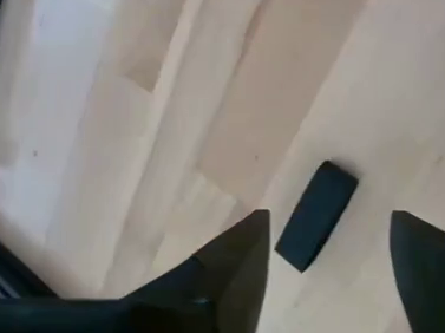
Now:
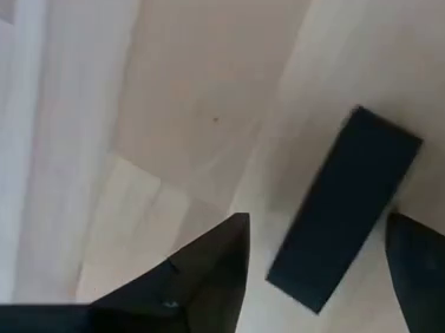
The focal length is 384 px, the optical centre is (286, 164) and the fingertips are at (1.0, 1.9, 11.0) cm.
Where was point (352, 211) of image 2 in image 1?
[323, 213]
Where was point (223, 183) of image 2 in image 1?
[256, 192]
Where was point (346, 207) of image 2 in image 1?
[320, 210]
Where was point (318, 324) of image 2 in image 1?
[302, 280]
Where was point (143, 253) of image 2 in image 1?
[202, 230]
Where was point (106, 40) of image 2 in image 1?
[202, 109]
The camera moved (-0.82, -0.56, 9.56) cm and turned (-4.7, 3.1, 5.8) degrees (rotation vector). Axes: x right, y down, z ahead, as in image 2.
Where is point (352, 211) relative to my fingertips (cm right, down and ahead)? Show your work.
Same point in image 1: (323, 213)
Lens distortion: small
Without the rotation = (323, 213) rotated by (4.7, -3.1, -5.8) degrees = (305, 178)
Disparity in x = 305 - 352 = -47 px
Pixels from centre = 305 - 286 = 19 px
Depth = (focal length * move right - pixels from centre * move ahead) / disparity = (384 * (-0.82) - 19 * 9.56) / (-47) = (-314.88 - 181.64) / (-47) = -496.52 / (-47) = 10.6 cm
Right of the camera = (x - centre x) * depth / focal length = (352 - 286) * 10.6 / 384 = 1.8 cm
Down from the camera = (y - centre y) * depth / focal length = (211 - 164) * 10.6 / 384 = 1.3 cm
Offset = (right, down, depth) - fingertips = (1.8, 1.3, 10.6) - (1.0, 1.9, 11.0) = (0.8, -0.6, -0.4) cm
If I closed now, would that point be between the fingertips? yes
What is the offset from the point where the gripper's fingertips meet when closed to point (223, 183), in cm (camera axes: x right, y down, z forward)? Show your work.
Same point in image 1: (256, 192)
Lens distortion: small
Without the rotation = (256, 192) rotated by (4.7, -3.1, -5.8) degrees = (237, 165)
Disparity in y = 165 - 183 = -18 px
Pixels from centre = 165 - 164 = 1 px
Depth = (focal length * move down - pixels from centre * move ahead) / disparity = (384 * (-0.56) - 1 * 9.56) / (-18) = (-215.04 - 9.56) / (-18) = -224.6 / (-18) = 12.5 cm
Right of the camera = (x - centre x) * depth / focal length = (223 - 286) * 12.5 / 384 = -2.1 cm
Down from the camera = (y - centre y) * depth / focal length = (183 - 164) * 12.5 / 384 = 0.6 cm
Offset = (right, down, depth) - fingertips = (-2.1, 0.6, 12.5) - (1.0, 1.9, 11.0) = (-3.1, -1.3, 1.5) cm
If I closed now, would that point be between the fingertips? no
